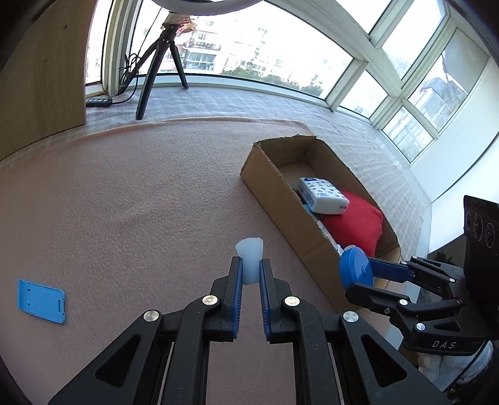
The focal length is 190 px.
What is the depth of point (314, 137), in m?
0.33
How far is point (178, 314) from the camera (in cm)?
7.3
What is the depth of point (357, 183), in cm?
30.5
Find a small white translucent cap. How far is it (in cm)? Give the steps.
Position in the image: (250, 248)
Edge pixels: (247, 238), (257, 282)
Size in the image = √((257 − 247)² + (282 − 238)²) = 45 px
Actual size ≈ 3.0 cm
Depth = focal length × actual size / size in the image = 190 × 3.0 / 45 = 12.7 cm
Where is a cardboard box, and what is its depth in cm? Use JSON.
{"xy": [273, 169], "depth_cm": 22.3}
